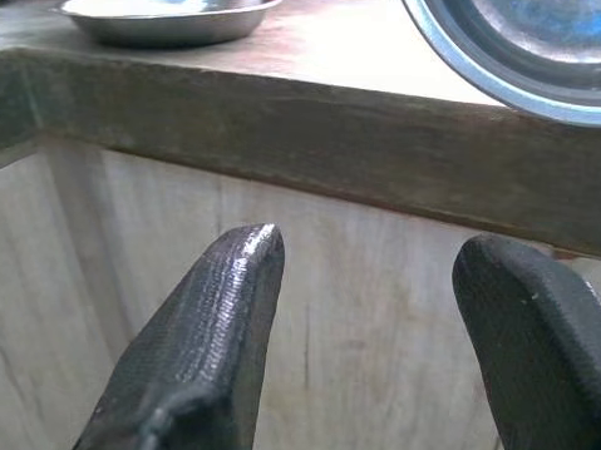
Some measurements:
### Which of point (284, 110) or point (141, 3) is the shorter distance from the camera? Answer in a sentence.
That's point (284, 110).

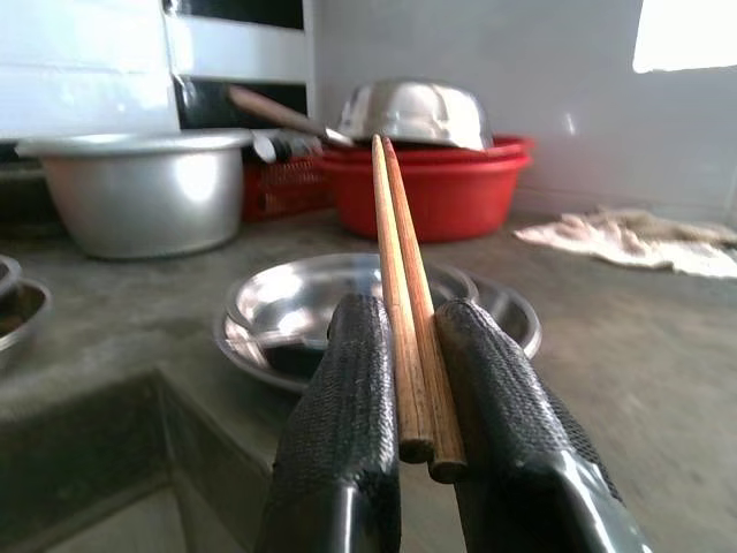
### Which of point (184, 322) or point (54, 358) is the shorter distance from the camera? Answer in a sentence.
That's point (54, 358).

